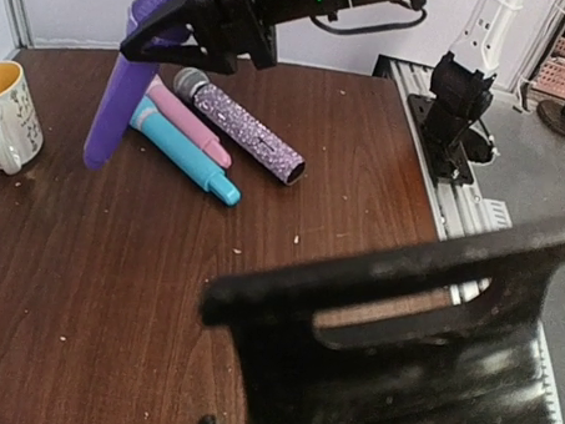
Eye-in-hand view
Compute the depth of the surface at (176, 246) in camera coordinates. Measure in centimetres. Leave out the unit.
45
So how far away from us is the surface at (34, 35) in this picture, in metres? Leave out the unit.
0.70
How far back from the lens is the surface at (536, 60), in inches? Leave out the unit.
28
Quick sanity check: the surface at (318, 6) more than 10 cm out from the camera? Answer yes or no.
yes
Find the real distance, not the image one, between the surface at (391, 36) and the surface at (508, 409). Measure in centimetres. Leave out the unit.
77
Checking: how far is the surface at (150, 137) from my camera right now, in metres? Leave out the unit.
0.52
